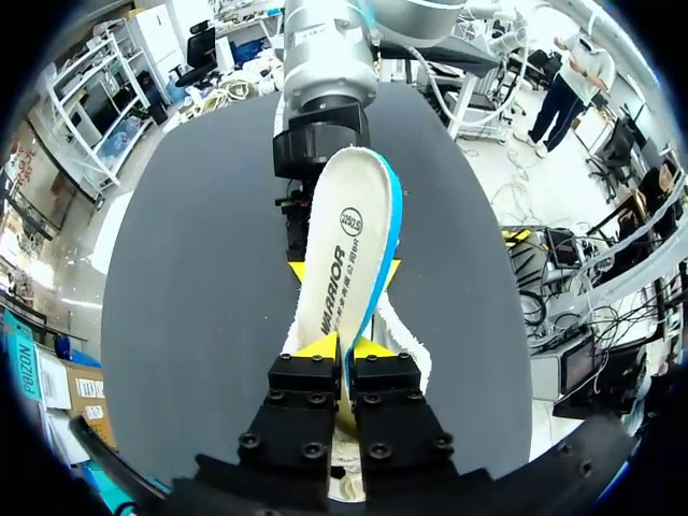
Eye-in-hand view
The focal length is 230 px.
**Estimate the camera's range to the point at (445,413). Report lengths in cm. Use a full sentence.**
The distance between the lens and the point at (445,413) is 18.1 cm.

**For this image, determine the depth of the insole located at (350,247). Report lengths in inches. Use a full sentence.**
Measured from the camera, the insole located at (350,247) is 3.9 in away.

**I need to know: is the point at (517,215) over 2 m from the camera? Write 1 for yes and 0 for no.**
0

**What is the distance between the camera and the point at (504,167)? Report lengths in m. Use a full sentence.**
Relative to the camera, the point at (504,167) sits at a depth of 1.347 m.

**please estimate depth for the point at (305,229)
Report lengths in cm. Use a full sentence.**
The point at (305,229) lies at roughly 23.4 cm from the camera.

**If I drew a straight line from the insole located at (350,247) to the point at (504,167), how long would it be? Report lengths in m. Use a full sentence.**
The insole located at (350,247) and the point at (504,167) sit about 1.863 m from each other.

